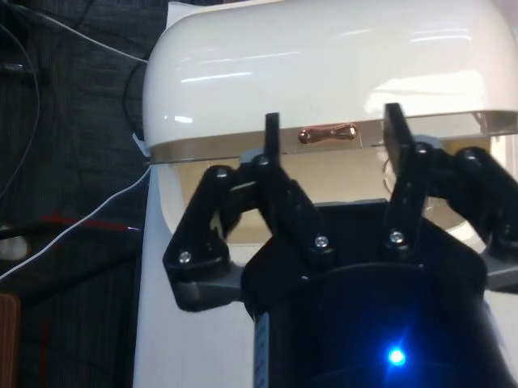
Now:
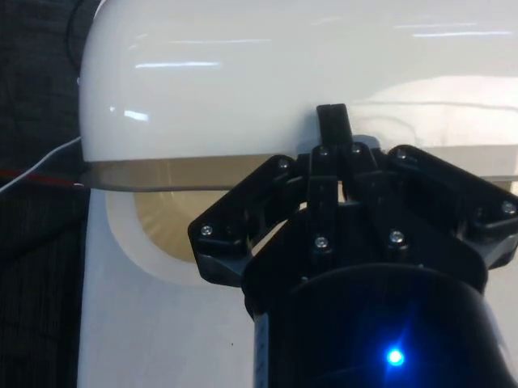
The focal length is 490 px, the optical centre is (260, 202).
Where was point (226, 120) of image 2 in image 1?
[247, 110]
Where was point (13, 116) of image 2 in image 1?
[77, 169]
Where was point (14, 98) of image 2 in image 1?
[78, 153]
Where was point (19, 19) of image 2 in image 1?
[84, 86]
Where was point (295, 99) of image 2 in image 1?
[296, 92]
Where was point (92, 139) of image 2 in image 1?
[153, 131]
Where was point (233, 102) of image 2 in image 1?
[252, 97]
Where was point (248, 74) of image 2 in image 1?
[262, 77]
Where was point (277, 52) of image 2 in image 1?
[281, 60]
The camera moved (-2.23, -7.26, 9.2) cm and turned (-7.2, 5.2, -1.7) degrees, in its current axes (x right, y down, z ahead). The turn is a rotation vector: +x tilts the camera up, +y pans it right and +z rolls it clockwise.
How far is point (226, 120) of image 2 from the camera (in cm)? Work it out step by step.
In image 1: (247, 110)
Lens distortion: small
Without the rotation = (247, 110) rotated by (7.2, -5.2, 1.7) degrees = (205, 42)
Disparity in y = 42 - 120 = -78 px
Pixels from centre = 42 - 202 = -160 px
Depth = (focal length · move down - pixels from centre · move ahead) / disparity = (490 · (-7.26) - (-160) · 9.2) / (-78) = (-3557.4 - (-1472)) / (-78) = -2085.4 / (-78) = 26.7 cm
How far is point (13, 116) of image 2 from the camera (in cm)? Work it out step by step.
In image 1: (77, 169)
Lens distortion: small
Without the rotation = (77, 169) rotated by (7.2, -5.2, 1.7) degrees = (23, 97)
Disparity in y = 97 - 116 = -19 px
Pixels from centre = 97 - 202 = -105 px
Depth = (focal length · move down - pixels from centre · move ahead) / disparity = (490 · (-7.26) - (-105) · 9.2) / (-19) = (-3557.4 - (-966)) / (-19) = -2591.4 / (-19) = 136.4 cm
